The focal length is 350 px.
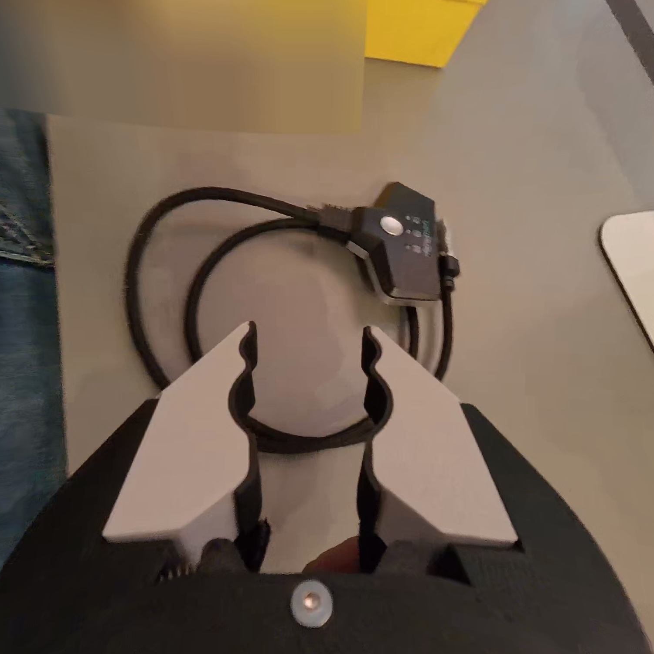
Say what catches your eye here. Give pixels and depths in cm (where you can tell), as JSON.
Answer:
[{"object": "table", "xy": [526, 148], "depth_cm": 34.0}, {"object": "coiled cable", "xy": [145, 228]}]

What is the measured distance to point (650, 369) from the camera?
0.919ft

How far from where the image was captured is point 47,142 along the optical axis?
0.25m

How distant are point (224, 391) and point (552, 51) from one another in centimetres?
50.0

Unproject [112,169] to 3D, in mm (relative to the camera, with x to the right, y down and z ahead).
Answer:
(-142, -101, 236)

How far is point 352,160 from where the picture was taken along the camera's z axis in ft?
0.94

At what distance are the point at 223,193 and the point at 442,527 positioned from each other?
0.22m

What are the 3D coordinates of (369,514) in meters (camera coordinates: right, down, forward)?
(0.009, 0.042, 0.074)

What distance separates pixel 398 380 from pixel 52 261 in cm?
24.9

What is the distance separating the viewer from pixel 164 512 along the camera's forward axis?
6.0 cm

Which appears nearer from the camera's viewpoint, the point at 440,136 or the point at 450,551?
the point at 450,551

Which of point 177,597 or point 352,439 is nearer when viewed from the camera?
point 177,597

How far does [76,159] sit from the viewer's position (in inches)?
9.17

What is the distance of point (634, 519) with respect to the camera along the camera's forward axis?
0.23m

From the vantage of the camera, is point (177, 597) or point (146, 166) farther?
point (146, 166)

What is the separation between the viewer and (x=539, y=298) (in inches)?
11.06

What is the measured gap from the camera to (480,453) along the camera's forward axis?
77mm

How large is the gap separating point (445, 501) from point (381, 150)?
0.29m
